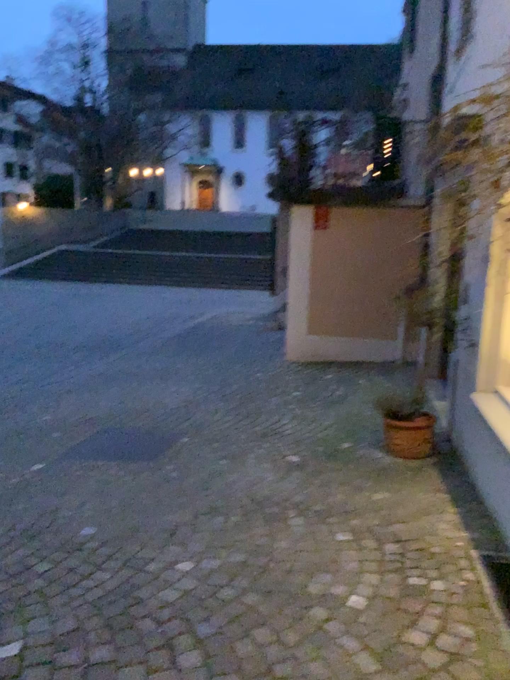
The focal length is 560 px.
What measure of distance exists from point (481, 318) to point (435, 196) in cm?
80

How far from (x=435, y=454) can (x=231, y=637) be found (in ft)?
8.09

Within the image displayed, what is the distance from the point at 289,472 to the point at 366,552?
1.17 meters

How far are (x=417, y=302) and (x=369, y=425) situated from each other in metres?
1.27

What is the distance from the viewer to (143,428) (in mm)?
4910

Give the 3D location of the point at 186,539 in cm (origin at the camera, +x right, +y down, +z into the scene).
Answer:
(-35, 108, 294)

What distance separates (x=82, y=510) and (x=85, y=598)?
998 millimetres

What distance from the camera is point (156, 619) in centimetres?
226

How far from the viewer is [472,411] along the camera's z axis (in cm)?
338

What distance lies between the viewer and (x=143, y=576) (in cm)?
258

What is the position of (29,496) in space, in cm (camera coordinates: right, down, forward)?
(-143, 105, 360)

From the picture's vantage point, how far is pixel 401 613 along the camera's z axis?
2.23 metres

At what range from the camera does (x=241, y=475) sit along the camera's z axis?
383 cm

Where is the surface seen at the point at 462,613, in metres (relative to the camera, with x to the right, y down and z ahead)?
(0.82, 1.11, 2.22)

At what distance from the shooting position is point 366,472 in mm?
3824

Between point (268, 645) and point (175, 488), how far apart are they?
1679mm

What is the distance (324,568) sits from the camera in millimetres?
2582

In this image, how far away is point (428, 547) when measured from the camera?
275 centimetres
